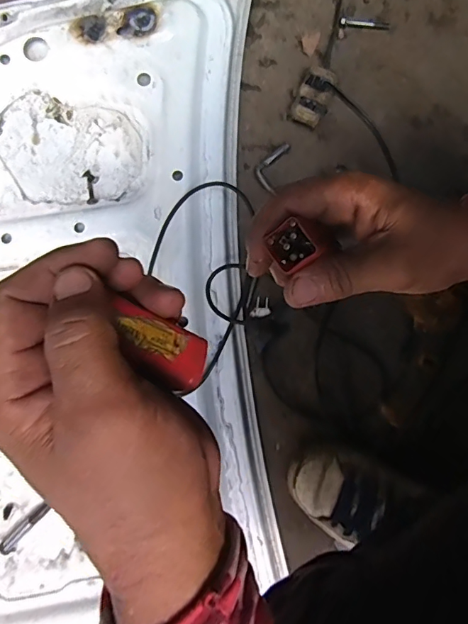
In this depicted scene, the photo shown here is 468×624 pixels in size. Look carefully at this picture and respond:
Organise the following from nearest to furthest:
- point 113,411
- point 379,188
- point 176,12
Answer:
point 113,411 → point 379,188 → point 176,12

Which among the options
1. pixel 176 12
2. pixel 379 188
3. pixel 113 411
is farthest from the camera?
pixel 176 12

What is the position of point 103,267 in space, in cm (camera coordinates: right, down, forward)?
(-5.4, -2.0, 19.5)

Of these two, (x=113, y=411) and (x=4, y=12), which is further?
(x=4, y=12)

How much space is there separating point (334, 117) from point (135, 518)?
1.986ft

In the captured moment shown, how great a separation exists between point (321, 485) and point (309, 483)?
0.052 ft

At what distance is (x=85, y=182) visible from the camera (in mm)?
664

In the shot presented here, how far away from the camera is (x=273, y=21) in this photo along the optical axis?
63.1cm

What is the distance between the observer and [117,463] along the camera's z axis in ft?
0.557

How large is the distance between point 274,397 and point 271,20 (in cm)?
57.1

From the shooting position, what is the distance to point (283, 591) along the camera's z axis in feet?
1.119

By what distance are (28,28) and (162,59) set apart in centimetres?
20.7

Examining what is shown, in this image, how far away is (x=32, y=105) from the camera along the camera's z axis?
2.152 feet

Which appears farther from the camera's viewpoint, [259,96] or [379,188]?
[259,96]

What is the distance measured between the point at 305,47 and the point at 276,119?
5.17 inches

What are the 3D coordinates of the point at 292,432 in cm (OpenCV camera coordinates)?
(8.5, 15.9, 66.4)

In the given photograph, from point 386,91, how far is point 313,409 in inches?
19.06

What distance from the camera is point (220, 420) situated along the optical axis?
2.211 feet

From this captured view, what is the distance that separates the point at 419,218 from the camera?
0.223 m

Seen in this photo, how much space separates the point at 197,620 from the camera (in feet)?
0.603

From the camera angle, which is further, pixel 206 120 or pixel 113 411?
pixel 206 120

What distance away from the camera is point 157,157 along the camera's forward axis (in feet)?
2.083

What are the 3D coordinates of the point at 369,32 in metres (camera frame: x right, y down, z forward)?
(0.212, -0.439, 0.614)
